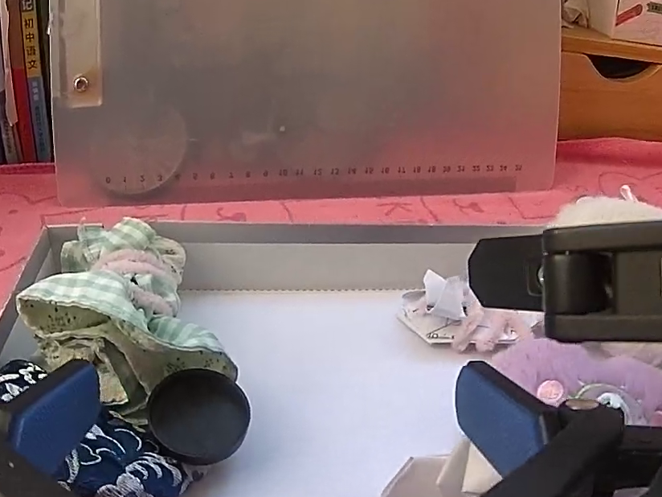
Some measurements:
Q: Would you say the black round cap at (x=199, y=417) is narrower than 2 cm?
A: no
Q: To reach the green checked cloth at (x=120, y=317), which vertical direction in the picture must the black round cap at (x=199, y=417) travel?
A: up
Q: The dark blue patterned cloth at (x=120, y=467) doesn't move. Which direction in the frame, up or down, does the green checked cloth at (x=120, y=317) have to travel to reach it?
A: down
